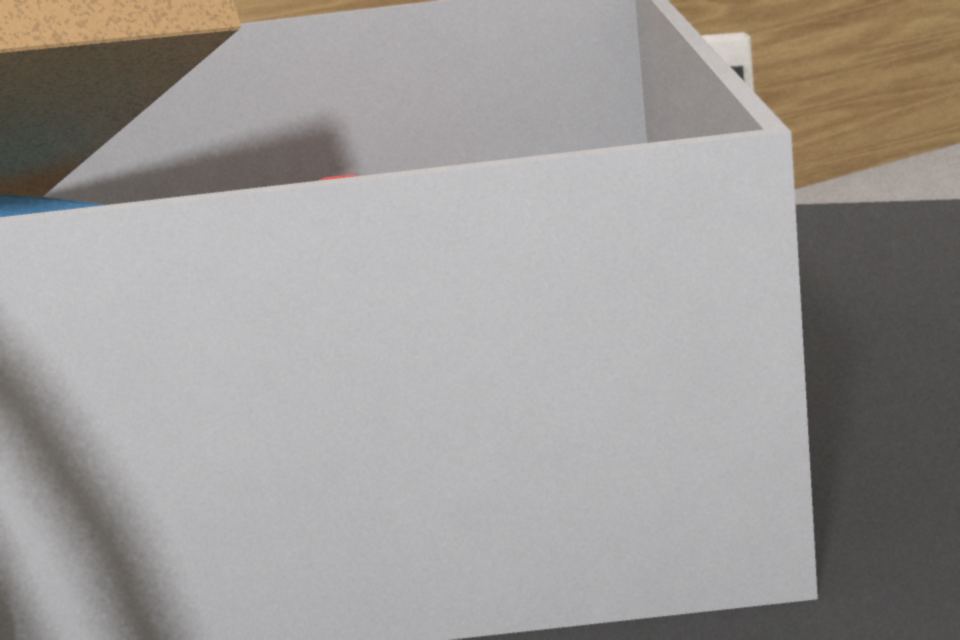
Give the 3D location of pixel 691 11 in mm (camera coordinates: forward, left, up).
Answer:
(4096, -510, 744)

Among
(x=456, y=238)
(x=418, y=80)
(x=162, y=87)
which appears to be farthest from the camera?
(x=418, y=80)

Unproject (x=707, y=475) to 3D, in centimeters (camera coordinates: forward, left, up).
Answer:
(41.6, -5.6, -3.8)

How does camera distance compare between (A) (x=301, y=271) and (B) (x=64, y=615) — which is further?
(B) (x=64, y=615)

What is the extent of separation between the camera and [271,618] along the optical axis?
0.426 metres

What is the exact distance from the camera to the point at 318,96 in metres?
0.682

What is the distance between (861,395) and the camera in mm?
552

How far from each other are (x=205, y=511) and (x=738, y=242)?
145 millimetres

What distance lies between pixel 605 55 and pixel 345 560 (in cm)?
31.7

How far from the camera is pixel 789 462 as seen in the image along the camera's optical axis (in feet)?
1.362

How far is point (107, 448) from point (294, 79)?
298mm

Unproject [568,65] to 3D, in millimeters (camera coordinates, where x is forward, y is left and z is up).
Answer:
(680, -35, 102)

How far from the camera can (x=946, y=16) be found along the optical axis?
14.844 ft

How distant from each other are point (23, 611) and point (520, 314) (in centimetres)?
14.6

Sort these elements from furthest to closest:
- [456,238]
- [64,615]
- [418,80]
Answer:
[418,80] > [64,615] > [456,238]

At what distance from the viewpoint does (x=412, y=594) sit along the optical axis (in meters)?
0.424

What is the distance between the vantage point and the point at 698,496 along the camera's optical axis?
41.7cm

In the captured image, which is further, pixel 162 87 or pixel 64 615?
pixel 162 87

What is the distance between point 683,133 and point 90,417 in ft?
0.772

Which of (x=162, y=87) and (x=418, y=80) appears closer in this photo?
(x=162, y=87)

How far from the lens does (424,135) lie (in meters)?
0.687

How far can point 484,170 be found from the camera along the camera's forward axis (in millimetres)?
391

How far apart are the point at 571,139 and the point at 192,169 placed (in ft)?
0.506
